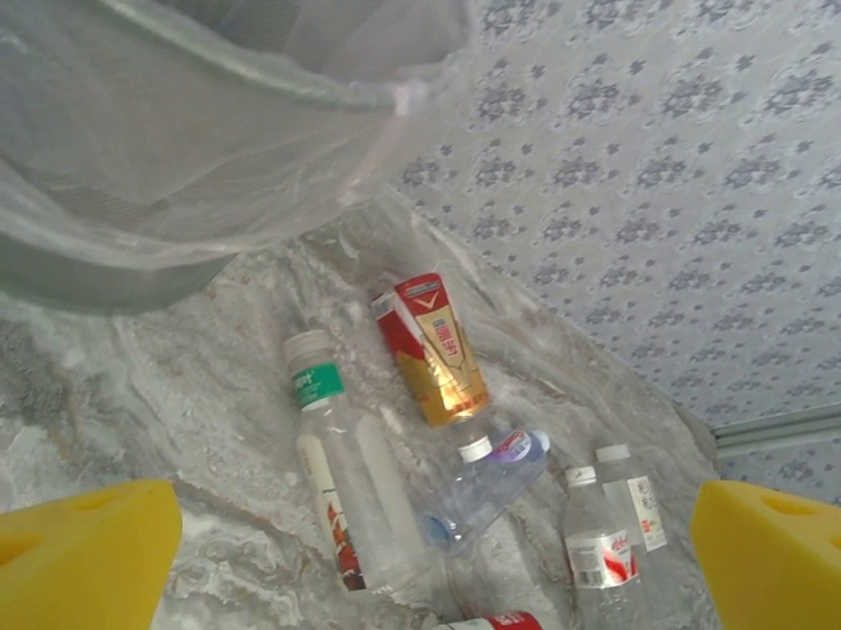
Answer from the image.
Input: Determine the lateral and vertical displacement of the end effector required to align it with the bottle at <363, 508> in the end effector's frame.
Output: left 0.050 meters; down 0.214 meters
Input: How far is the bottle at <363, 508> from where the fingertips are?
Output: 0.302 meters
